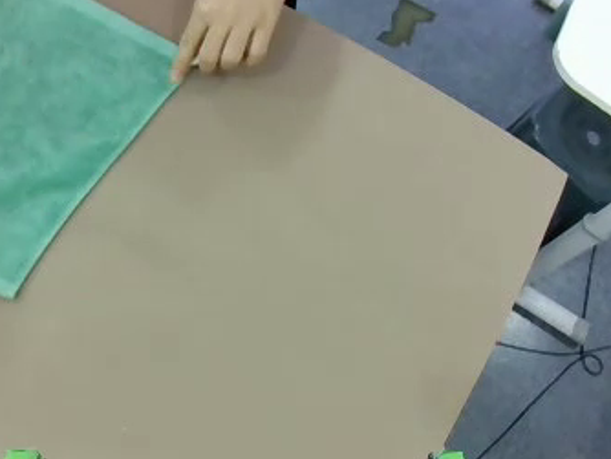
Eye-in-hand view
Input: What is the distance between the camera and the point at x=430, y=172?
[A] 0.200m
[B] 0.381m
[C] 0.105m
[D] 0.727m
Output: [D] 0.727m
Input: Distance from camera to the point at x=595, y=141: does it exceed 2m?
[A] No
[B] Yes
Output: [A] No
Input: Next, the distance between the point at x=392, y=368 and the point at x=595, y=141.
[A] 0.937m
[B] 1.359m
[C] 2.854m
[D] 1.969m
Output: [A] 0.937m
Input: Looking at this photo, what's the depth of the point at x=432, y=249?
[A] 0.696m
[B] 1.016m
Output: [A] 0.696m
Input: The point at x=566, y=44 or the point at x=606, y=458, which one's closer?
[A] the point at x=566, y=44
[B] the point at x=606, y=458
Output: [A] the point at x=566, y=44
